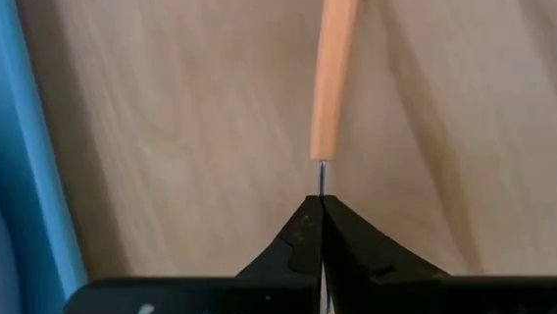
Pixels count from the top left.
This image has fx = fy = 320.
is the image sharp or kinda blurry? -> kinda blurry
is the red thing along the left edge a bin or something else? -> it's blue, not red; can't tell if it's a bin
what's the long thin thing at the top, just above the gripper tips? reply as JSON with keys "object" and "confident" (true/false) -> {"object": "orange stick-like handle with a thin metal shaft", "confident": false}
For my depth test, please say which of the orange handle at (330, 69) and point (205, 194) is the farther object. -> point (205, 194)
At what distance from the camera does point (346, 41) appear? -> ~121 millimetres
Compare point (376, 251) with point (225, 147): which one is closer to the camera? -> point (376, 251)
